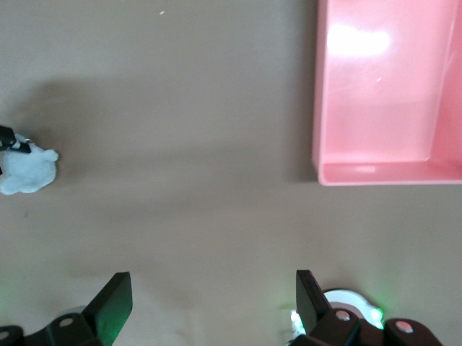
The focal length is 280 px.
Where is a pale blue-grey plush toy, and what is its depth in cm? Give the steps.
Pixel: (27, 172)
Edge pixels: (27, 192), (31, 142)
Span in pixels = √((31 - 27)² + (192 - 142)²) = 50 px
Actual span ≈ 9.8 cm
Distance from the camera = focal length · actual span / span in pixels = 280 · 9.8 / 50 = 54.9 cm
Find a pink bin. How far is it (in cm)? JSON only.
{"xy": [388, 100], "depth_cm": 49.9}
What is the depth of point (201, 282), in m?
0.644
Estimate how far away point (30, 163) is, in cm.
51.8
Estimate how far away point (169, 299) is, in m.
0.664
